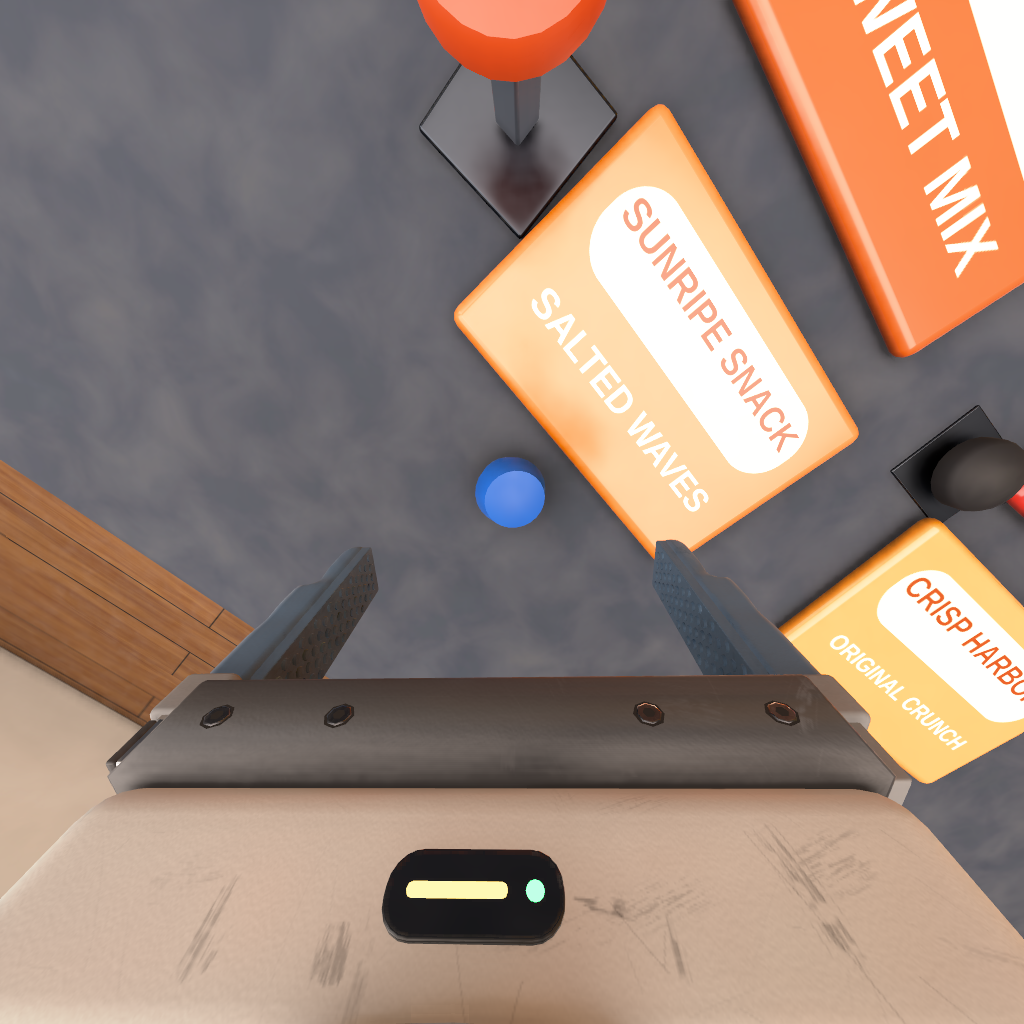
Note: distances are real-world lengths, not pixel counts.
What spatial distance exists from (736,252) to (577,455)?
5.08 inches

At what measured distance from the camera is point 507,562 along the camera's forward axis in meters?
0.29

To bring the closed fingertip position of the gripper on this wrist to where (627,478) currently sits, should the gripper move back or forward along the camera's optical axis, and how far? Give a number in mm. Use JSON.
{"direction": "forward", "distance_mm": 87}

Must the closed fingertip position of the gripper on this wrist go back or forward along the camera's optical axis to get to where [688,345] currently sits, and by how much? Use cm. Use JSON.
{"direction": "forward", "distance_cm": 6.0}

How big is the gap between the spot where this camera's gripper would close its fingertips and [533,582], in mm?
134

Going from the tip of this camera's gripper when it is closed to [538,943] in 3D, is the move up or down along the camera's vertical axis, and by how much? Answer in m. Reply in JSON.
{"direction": "down", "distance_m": 0.020}

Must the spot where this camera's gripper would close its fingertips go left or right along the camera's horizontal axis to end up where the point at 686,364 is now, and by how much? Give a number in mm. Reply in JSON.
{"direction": "right", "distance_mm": 97}

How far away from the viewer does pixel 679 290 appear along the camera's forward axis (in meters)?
0.21

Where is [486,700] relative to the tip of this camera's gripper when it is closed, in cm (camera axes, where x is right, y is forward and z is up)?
(-0.5, -9.4, -1.0)

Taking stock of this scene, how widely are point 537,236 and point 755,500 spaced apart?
197 mm

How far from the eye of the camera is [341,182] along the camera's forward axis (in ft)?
0.70

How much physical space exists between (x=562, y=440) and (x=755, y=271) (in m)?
0.13

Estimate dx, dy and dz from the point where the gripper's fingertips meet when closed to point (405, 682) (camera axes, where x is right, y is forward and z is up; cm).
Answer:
(-2.0, -8.9, -0.9)

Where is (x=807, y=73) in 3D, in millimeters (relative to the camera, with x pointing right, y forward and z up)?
(132, 182, 196)

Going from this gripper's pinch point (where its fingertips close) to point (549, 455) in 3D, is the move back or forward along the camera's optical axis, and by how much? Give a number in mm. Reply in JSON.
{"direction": "forward", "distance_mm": 97}

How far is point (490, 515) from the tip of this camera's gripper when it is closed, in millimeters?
80

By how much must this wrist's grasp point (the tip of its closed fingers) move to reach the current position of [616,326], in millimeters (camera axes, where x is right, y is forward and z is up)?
(56, 57, 122)

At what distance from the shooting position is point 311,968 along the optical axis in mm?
38

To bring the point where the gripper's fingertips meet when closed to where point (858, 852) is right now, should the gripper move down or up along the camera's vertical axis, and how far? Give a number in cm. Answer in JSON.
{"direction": "down", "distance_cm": 1.7}

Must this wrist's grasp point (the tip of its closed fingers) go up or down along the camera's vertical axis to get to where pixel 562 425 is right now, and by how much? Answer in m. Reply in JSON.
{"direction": "up", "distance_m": 0.072}
